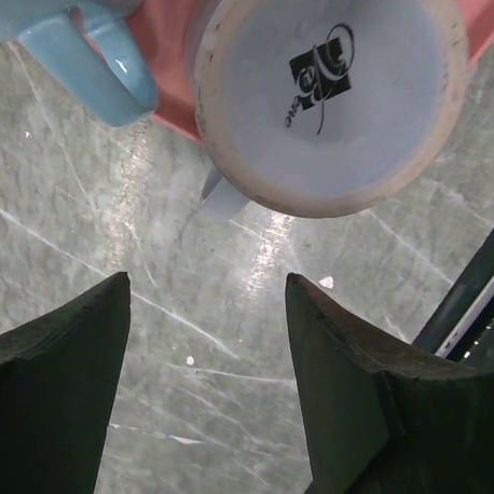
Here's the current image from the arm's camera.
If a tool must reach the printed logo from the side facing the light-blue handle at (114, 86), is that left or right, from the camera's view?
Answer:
left
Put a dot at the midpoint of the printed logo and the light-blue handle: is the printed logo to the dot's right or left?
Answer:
right
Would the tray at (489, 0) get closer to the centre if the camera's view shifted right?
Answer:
yes
